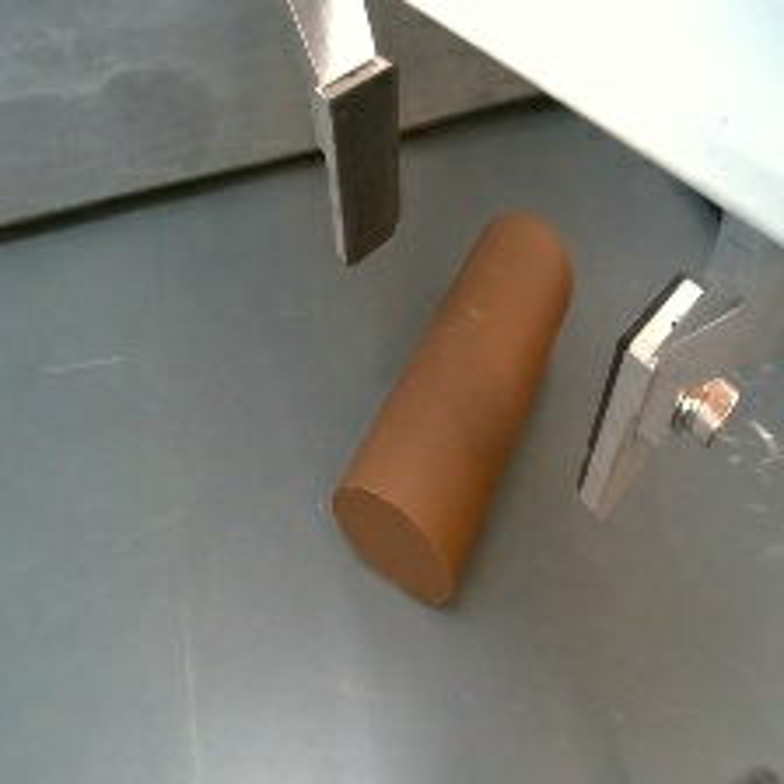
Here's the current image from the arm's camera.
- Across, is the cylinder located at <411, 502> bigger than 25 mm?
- Yep.
